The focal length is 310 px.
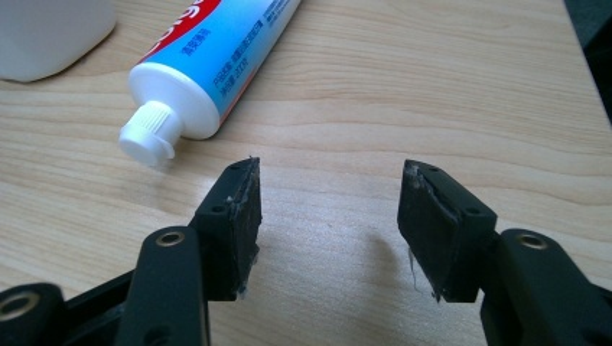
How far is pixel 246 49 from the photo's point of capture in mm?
133

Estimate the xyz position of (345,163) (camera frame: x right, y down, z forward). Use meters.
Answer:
(0.017, -0.004, 0.136)

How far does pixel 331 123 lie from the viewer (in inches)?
5.82

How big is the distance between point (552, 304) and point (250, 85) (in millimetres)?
144

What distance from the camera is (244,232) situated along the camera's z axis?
0.259 feet

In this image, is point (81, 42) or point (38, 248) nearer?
point (38, 248)

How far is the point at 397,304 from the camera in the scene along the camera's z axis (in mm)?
106

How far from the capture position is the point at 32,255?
4.31 inches

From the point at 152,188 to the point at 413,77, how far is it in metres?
0.139

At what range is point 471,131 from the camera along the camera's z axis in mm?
149

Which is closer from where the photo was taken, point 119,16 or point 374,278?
point 374,278

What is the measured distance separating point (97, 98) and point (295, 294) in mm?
132

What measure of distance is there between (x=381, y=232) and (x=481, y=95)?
99 mm

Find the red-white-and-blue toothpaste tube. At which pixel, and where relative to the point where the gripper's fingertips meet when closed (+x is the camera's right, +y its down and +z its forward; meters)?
[215,55], offset (-0.043, -0.052, 0.008)

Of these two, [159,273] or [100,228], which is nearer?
[159,273]

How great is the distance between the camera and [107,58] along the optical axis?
0.167 meters

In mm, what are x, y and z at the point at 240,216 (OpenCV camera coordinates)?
(-15, 11, 74)

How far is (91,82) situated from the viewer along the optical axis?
0.512 feet
